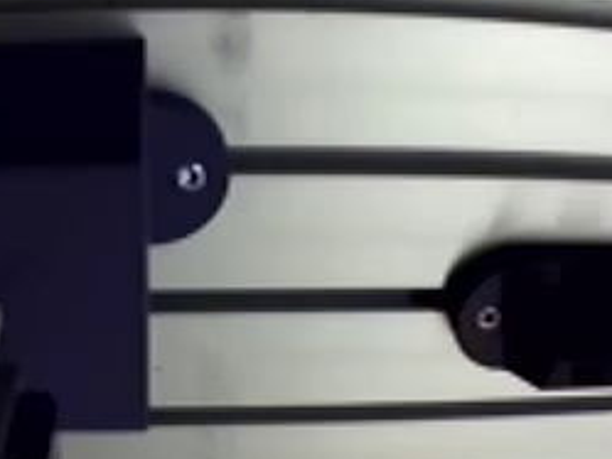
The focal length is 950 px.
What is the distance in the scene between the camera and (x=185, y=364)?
1.006ft

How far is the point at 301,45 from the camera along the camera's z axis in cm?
25.1

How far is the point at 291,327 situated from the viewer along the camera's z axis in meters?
0.304

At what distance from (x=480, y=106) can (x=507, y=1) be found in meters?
0.032

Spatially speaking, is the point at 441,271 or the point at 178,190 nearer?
the point at 178,190

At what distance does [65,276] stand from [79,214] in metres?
0.016

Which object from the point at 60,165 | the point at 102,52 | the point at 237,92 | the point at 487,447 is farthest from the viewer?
the point at 487,447

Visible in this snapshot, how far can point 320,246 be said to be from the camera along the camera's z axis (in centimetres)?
28.7

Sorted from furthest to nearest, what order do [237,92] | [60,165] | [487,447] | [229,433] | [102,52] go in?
[487,447] > [229,433] > [237,92] > [102,52] > [60,165]

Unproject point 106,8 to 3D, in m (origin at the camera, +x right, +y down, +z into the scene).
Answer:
(-0.050, -0.058, 0.238)

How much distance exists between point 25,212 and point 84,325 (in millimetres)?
32

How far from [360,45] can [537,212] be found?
0.082 m

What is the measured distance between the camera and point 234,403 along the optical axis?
12.56 inches

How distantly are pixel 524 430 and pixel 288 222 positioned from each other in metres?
0.135

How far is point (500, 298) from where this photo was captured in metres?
0.296

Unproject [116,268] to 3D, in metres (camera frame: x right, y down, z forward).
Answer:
(-0.040, 0.008, 0.197)

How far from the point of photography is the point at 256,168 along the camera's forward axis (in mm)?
274

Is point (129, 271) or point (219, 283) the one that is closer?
point (129, 271)

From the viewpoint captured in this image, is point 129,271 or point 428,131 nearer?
point 129,271

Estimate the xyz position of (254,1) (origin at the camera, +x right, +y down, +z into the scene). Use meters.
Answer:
(-0.013, -0.061, 0.248)

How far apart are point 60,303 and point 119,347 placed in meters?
0.018

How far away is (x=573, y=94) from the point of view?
0.887 ft

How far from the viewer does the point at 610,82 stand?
0.270 meters
